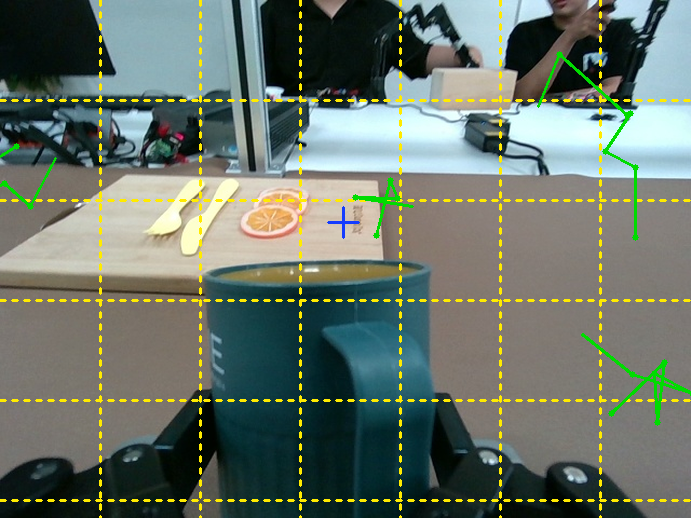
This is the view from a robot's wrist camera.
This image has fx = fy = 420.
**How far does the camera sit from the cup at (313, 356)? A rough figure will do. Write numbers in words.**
Four inches.

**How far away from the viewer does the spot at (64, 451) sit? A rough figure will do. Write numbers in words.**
Eight inches.

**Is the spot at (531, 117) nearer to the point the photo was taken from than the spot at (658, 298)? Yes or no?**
No.

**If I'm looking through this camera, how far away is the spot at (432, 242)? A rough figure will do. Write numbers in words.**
Seventeen inches.

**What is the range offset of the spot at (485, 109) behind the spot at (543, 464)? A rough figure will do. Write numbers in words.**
Thirty-six inches.

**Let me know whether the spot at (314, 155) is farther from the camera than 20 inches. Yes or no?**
Yes.

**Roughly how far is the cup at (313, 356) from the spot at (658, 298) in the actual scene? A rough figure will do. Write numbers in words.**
Fourteen inches.

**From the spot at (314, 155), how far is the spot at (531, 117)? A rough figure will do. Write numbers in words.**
Twenty-five inches.

